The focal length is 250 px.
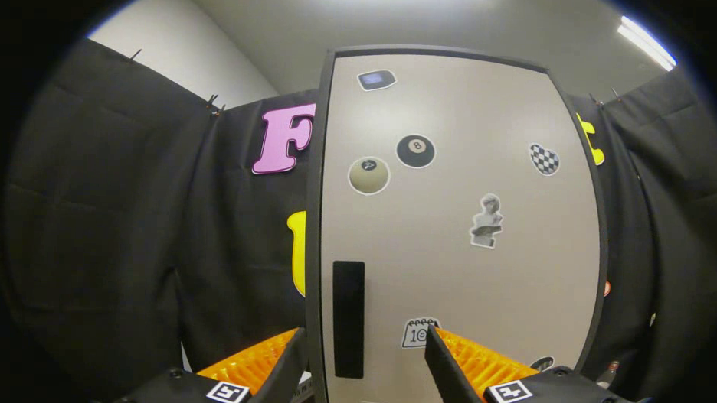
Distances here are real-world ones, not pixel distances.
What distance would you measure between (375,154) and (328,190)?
0.210 feet

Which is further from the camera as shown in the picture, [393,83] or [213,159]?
[213,159]

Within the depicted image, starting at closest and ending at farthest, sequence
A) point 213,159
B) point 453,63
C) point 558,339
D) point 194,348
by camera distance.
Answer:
point 558,339, point 453,63, point 194,348, point 213,159

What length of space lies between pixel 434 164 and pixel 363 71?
0.172 m

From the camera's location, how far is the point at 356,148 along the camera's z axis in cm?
25.8

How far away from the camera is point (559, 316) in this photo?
18.2 centimetres

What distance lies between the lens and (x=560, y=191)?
221 millimetres

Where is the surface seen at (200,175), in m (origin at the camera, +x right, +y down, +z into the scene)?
(-0.583, -0.129, 0.795)

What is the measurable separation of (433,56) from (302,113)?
0.623 m

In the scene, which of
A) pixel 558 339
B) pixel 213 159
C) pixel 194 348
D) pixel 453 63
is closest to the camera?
pixel 558 339

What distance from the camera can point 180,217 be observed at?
72.6 centimetres

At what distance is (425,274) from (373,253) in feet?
0.178

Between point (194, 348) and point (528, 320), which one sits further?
point (194, 348)

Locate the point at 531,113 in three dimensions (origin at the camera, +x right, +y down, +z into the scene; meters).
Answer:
(0.216, -0.140, 0.249)

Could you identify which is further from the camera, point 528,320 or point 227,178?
point 227,178

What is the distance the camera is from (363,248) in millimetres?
231

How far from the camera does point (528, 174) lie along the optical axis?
23.1cm

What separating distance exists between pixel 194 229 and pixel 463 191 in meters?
0.832

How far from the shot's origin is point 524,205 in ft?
0.734

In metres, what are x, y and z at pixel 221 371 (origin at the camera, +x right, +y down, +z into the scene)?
(-0.061, 0.080, 0.071)

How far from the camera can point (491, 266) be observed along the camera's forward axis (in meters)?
0.213

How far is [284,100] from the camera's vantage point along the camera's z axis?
869mm

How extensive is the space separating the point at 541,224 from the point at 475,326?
0.142 metres
